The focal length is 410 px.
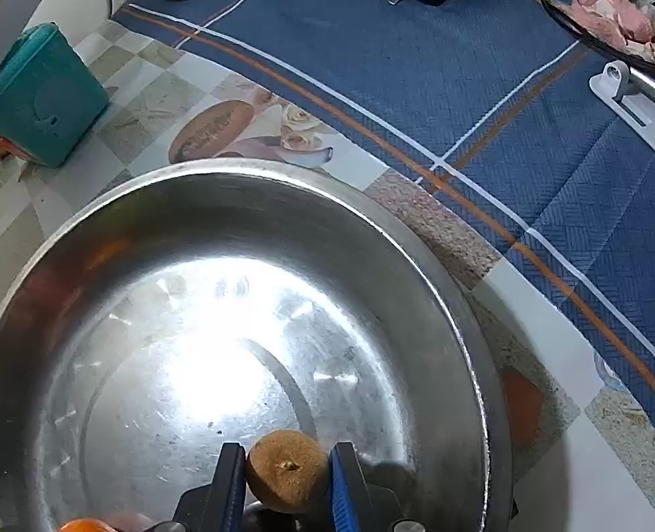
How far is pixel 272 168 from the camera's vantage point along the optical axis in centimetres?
14.7

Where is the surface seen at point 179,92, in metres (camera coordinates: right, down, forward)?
(-0.090, -0.116, 0.236)

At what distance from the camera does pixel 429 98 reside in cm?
19.2

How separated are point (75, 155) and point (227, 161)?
164 millimetres

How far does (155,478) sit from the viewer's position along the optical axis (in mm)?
139

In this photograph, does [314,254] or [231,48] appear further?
[231,48]

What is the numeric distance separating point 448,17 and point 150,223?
0.722ft

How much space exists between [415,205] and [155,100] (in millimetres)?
185

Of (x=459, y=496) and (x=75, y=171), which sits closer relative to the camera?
(x=459, y=496)

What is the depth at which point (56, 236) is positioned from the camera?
162 millimetres

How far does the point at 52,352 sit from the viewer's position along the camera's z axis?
6.58 inches

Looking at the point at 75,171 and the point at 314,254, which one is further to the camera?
the point at 75,171

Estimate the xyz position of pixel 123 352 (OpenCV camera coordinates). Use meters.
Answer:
(-0.092, 0.036, 0.166)

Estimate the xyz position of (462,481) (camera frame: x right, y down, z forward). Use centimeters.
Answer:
(4.1, 6.0, 10.2)

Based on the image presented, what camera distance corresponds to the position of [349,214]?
13.4 cm

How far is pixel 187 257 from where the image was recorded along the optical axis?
174 mm

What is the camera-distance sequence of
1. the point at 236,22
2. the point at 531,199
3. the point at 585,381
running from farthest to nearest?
the point at 236,22 > the point at 531,199 > the point at 585,381

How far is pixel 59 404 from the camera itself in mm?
161

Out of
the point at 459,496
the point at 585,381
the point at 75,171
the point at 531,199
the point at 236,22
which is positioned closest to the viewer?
the point at 459,496

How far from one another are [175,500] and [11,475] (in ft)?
0.317

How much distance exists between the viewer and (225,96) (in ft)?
0.727

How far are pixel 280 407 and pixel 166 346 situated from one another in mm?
59
